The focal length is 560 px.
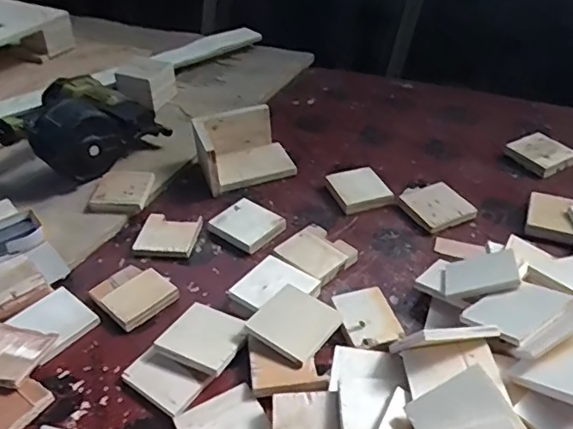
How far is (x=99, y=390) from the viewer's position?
25.40 inches

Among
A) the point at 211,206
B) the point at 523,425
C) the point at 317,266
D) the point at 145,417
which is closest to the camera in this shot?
the point at 523,425

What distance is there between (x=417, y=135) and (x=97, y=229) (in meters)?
0.621

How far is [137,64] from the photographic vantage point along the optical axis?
1079mm

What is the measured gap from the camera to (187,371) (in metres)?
0.656

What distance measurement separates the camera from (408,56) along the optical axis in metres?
2.210

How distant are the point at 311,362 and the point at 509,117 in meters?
0.710

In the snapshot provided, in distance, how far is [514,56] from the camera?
2.253m

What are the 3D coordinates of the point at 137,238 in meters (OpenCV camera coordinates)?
(-0.221, 0.035, 0.841)

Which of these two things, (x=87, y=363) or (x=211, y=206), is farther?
(x=211, y=206)

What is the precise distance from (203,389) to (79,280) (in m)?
0.265

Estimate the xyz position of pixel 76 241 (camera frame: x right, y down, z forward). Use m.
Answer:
(-0.305, 0.039, 0.822)

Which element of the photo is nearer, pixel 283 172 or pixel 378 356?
pixel 378 356

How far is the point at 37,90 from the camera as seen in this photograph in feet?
3.501

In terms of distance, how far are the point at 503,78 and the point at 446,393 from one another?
6.636 ft

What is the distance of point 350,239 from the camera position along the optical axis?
84.4cm

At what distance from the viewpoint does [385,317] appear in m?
0.702

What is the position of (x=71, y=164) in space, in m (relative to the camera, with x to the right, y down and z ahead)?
(-0.347, -0.081, 0.912)

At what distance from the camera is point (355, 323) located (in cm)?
69.8

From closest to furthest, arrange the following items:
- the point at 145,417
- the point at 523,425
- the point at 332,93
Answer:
1. the point at 523,425
2. the point at 145,417
3. the point at 332,93

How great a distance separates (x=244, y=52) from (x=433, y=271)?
778mm

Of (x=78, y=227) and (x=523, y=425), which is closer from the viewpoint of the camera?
(x=523, y=425)

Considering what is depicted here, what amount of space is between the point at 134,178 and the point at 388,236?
1.381 ft
